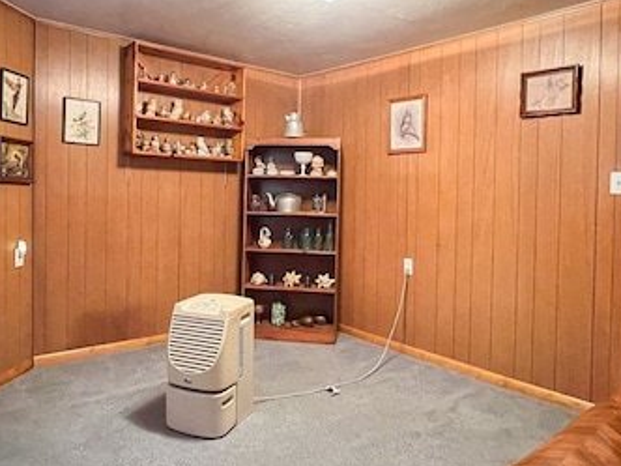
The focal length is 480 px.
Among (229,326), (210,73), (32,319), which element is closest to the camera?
(229,326)

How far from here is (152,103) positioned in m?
3.15

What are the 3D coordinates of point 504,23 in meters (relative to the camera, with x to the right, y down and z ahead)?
(1.06, -1.18, 2.69)

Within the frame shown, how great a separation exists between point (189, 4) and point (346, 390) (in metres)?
2.20

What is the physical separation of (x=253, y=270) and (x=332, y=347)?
2.81 ft

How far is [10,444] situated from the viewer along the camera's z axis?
198 cm

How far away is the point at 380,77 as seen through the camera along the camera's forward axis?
134 inches

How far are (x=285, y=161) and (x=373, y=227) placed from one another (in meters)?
0.88

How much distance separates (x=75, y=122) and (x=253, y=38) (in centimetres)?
122

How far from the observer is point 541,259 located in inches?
106

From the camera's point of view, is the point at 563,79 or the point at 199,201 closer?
the point at 563,79

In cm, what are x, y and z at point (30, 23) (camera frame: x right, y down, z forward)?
(-161, -121, 259)

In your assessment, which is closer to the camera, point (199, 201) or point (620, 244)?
point (620, 244)

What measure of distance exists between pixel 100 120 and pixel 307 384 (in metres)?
2.05

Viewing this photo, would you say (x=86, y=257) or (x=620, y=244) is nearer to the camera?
(x=620, y=244)

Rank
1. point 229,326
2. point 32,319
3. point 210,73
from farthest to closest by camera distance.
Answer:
point 210,73 > point 32,319 > point 229,326

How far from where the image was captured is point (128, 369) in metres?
2.85

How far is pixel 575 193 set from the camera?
8.31ft

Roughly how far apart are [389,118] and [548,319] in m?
1.59

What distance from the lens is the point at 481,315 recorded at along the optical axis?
2957mm

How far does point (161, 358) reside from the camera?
3059 mm

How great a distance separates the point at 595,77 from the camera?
7.96 feet

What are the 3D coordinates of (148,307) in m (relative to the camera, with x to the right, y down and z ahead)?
(-1.13, 0.50, 3.29)
